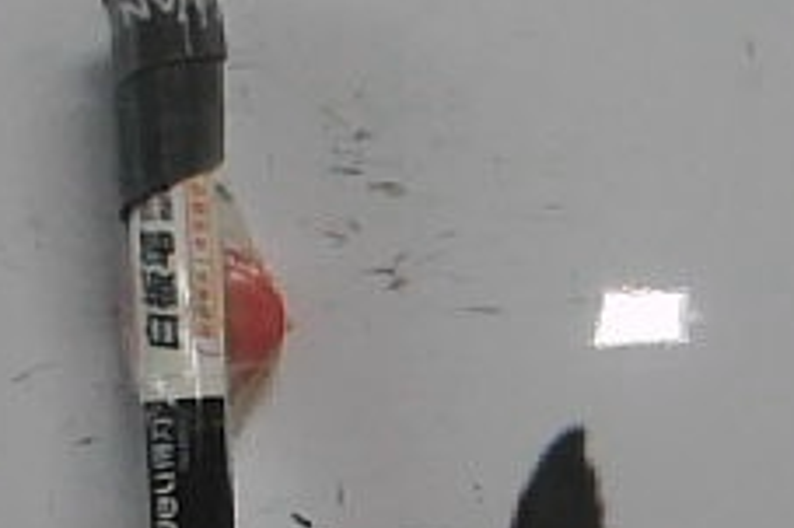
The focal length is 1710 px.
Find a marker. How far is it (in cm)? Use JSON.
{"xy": [166, 8], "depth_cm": 30.2}
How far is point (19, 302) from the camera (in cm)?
32.7
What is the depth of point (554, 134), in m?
0.33
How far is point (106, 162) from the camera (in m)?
0.33
